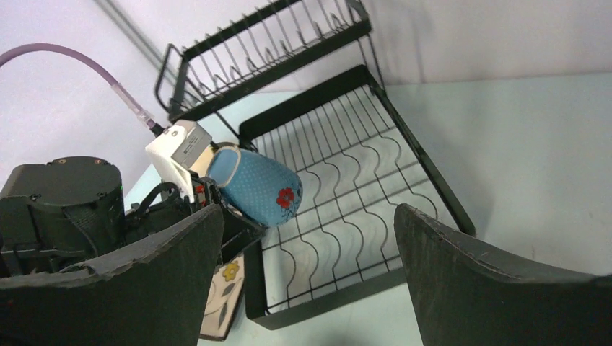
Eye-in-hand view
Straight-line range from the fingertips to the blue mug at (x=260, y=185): 212 millimetres.
